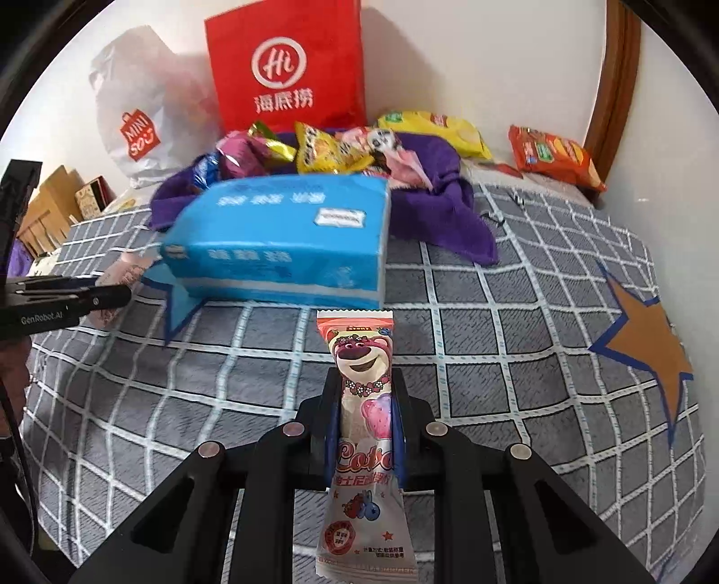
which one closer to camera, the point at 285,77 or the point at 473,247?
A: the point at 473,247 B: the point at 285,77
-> A
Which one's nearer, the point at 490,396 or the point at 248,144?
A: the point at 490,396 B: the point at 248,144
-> A
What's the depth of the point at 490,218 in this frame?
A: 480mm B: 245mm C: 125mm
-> B
